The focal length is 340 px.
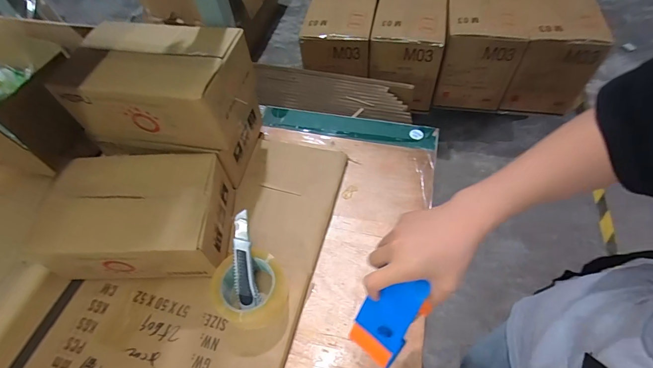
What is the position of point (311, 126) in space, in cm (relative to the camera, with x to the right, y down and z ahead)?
(-3.4, -13.1, 78.2)

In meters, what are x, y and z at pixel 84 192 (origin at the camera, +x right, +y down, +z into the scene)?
(-0.376, 0.013, 0.531)

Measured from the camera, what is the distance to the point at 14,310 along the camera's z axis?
55.5 cm

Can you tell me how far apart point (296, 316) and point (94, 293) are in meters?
0.34

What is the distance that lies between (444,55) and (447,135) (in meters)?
0.44

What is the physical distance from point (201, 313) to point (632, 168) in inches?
22.33

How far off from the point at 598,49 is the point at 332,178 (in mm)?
1226

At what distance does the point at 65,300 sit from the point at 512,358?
730mm

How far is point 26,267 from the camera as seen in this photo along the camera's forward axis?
23.42 inches

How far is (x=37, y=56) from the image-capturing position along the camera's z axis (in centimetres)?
72.5

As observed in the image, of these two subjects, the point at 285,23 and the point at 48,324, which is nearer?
the point at 48,324

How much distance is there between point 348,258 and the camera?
58.9 cm

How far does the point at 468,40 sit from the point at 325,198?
97.9 centimetres

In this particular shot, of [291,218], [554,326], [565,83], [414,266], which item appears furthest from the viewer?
[565,83]

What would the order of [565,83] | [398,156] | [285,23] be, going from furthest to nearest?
[285,23] > [565,83] > [398,156]

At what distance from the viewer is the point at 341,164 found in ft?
2.31

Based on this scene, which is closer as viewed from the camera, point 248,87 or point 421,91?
point 248,87

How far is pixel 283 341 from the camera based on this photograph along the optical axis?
0.51m

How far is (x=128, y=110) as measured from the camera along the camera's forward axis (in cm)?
53.3

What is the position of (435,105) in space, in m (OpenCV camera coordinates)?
(0.486, -0.348, 1.523)

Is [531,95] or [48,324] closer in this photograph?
[48,324]

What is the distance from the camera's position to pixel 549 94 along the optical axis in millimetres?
1420

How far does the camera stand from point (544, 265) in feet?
4.28
